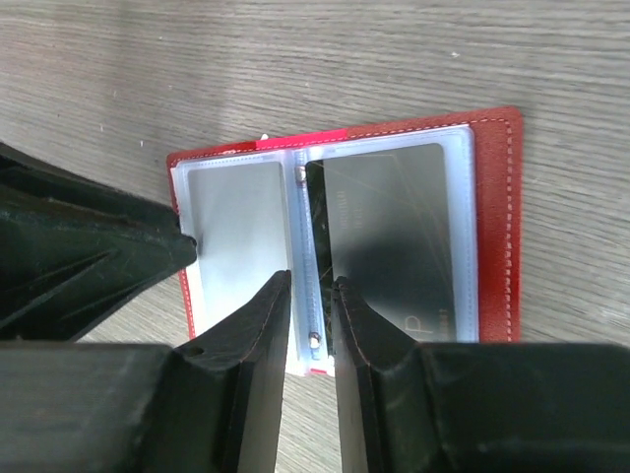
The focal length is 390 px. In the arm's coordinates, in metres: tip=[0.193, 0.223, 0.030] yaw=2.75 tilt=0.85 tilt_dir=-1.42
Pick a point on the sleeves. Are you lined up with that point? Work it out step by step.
Sleeves: pixel (312, 297)
Spot straight below the gripper: (319, 277)
Offset right in the picture ≈ -0.004 m
Offset up in the picture ≈ -0.009 m
Picture right, in the arm's axes = (cos(yaw), sin(yaw)) = (cos(2.75), sin(2.75)) = (-0.924, 0.382)
Picture up, in the arm's axes = (-sin(yaw), cos(yaw)) = (-0.382, -0.924)
Move = offset right * picture right + offset up * picture up = -0.004 * (-0.924, 0.382) + (-0.009) * (-0.382, -0.924) = (0.007, 0.007) m
Target = tip + move = (0.193, 0.223) + (0.007, 0.007) = (0.200, 0.230) m
Distance to move = sqrt(0.007^2 + 0.007^2) = 0.010 m
Lined up (within 0.02 m)? 0.010 < 0.02, so yes
